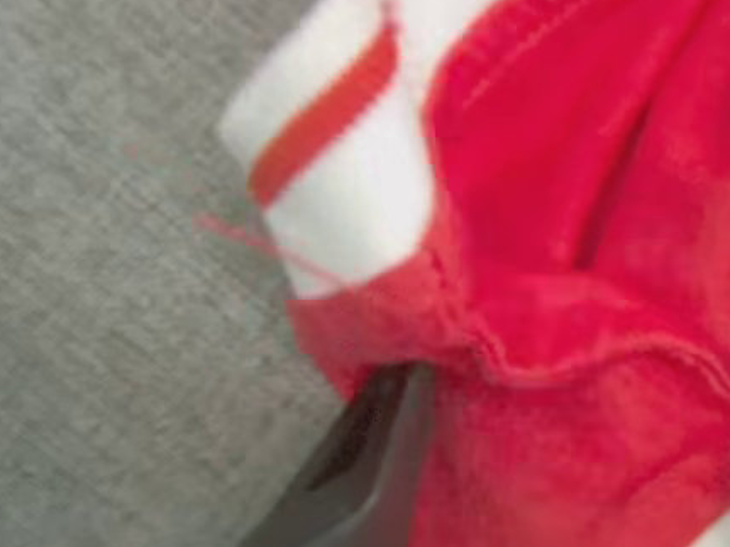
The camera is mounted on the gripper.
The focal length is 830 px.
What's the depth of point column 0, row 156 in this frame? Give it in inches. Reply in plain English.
The range from the camera to point column 0, row 156 is 3.6 in.

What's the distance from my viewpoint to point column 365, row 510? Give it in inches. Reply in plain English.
From the lens, point column 365, row 510 is about 3.0 in away.

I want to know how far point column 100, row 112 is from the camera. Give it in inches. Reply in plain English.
From the lens, point column 100, row 112 is about 3.7 in away.

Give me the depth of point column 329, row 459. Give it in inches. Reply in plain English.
Point column 329, row 459 has a depth from the camera of 3.3 in.

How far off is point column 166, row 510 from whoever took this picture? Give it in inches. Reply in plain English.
Judging by eye, point column 166, row 510 is 3.4 in from the camera.

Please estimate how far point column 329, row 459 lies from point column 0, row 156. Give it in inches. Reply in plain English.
The Euclidean distance from point column 329, row 459 to point column 0, row 156 measures 1.7 in.

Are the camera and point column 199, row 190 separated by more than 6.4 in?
No

